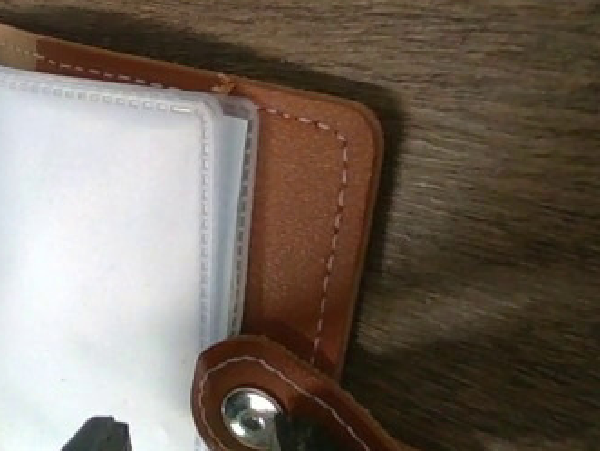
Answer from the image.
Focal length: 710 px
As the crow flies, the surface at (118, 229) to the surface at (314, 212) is 0.031 metres.
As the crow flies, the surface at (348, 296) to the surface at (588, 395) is 0.028 metres.
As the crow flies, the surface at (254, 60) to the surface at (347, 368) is 0.043 metres.
